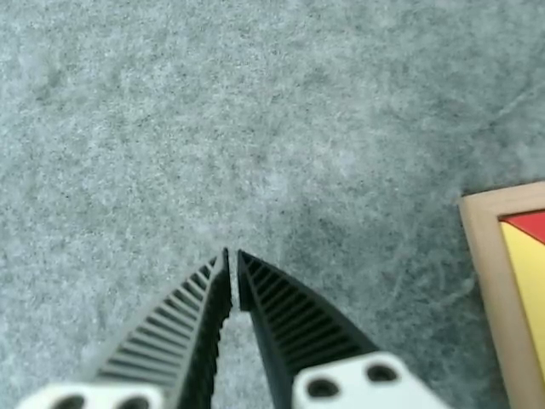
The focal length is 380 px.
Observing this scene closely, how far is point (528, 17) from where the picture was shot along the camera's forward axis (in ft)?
0.502

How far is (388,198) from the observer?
15.5cm

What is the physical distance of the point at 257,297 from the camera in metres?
0.108

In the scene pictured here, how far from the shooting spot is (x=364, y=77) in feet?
0.539

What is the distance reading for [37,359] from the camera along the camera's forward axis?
17.3 centimetres

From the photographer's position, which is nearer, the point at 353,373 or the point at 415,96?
the point at 353,373

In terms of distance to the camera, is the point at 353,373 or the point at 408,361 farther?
the point at 408,361

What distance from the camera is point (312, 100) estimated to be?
16.7 centimetres

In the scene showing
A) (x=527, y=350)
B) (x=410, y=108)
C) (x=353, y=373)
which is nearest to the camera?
(x=353, y=373)

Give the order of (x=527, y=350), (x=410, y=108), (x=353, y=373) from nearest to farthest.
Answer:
(x=353, y=373), (x=527, y=350), (x=410, y=108)

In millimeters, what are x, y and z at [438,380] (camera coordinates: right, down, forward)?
(61, 62, 142)

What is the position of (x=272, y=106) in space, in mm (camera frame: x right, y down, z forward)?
(-1, -47, 171)

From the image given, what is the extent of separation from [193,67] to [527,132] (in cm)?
14.4

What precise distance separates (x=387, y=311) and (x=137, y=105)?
0.145m

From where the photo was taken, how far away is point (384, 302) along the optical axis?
0.489 ft

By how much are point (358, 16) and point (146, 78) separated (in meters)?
0.102

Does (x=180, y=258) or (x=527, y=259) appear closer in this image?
(x=527, y=259)

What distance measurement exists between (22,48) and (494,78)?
0.748ft

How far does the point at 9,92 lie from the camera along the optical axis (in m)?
0.199

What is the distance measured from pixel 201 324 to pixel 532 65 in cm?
15.8

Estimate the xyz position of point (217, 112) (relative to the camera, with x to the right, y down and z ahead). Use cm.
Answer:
(-2.6, -4.5, 17.5)

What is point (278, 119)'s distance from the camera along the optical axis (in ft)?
0.555

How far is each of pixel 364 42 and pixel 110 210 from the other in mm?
136
